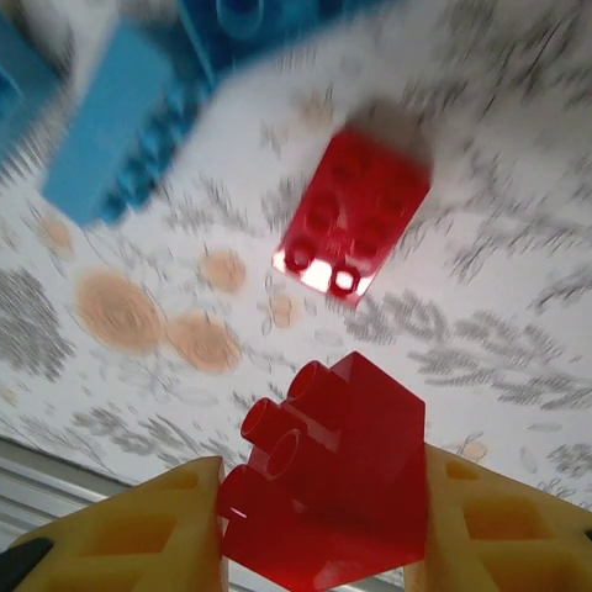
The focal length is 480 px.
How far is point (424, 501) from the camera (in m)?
0.073
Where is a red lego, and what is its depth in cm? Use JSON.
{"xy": [323, 508], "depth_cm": 7.0}
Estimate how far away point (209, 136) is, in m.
0.164
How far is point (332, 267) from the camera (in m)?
0.152
